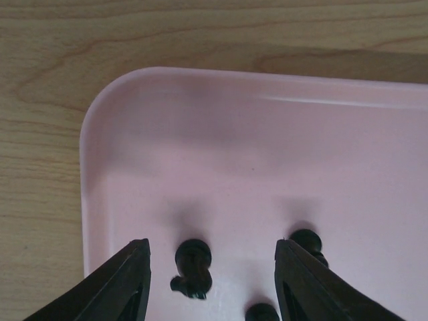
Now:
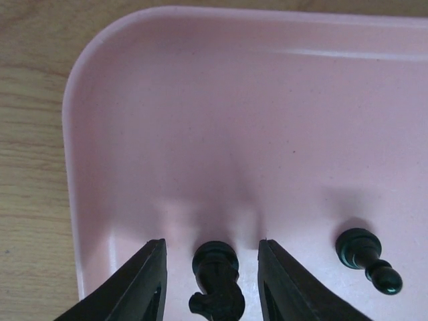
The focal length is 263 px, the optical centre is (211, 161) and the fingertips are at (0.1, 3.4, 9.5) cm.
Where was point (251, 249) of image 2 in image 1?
[221, 245]
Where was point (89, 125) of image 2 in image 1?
[99, 148]
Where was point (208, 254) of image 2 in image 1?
[188, 248]
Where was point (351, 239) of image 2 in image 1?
[298, 237]
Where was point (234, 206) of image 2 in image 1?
[208, 211]
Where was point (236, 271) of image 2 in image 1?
[208, 260]
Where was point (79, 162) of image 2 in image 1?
[90, 175]
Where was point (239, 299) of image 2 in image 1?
[208, 281]
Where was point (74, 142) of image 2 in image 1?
[87, 160]
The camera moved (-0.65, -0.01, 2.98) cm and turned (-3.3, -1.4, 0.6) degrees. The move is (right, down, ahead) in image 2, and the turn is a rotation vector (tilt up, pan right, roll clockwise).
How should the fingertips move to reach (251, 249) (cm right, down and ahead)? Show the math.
In image 1: (221, 245)
Lens distortion: small
With the camera's turn undone = (221, 245) rotated by (3.3, 1.4, -0.6) degrees = (228, 229)
Shift in x = 228 − 251 = -23 px
Pixels from centre = 228 − 211 = 17 px
Depth = (focal length × move right − pixels from centre × move ahead) ÷ shift = (263 × (-0.65) − 17 × 2.98) ÷ (-23) = (-170.95 − 50.66) ÷ (-23) = -221.61 ÷ (-23) = 9.6 cm
Right of the camera = (x − centre x) × depth ÷ focal length = (251 − 211) × 9.6 ÷ 263 = 1.5 cm
Down from the camera = (y − centre y) × depth ÷ focal length = (249 − 161) × 9.6 ÷ 263 = 3.2 cm
Offset = (right, down, depth) − fingertips = (1.5, 3.2, 9.6) − (0.1, 3.4, 9.5) = (1.4, -0.2, 0.1) cm
If I closed now, would that point be between the fingertips? yes
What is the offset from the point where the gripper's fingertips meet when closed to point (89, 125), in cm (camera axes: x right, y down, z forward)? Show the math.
In image 1: (99, 148)
Lens distortion: small
With the camera's turn undone = (99, 148) rotated by (3.3, 1.4, -0.6) degrees = (106, 134)
Shift in x = 106 − 89 = 17 px
Pixels from centre = 106 − 211 = -105 px
Depth = (focal length × move right − pixels from centre × move ahead) ÷ shift = (263 × (-0.65) − (-105) × 2.98) ÷ 17 = (-170.95 − (-312.9)) ÷ 17 = 141.95 ÷ 17 = 8.3 cm
Right of the camera = (x − centre x) × depth ÷ focal length = (89 − 211) × 8.3 ÷ 263 = -3.9 cm
Down from the camera = (y − centre y) × depth ÷ focal length = (125 − 161) × 8.3 ÷ 263 = -1.1 cm
Offset = (right, down, depth) − fingertips = (-3.9, -1.1, 8.3) − (0.1, 3.4, 9.5) = (-4.0, -4.5, -1.2) cm
If I closed now, would that point be between the fingertips? no
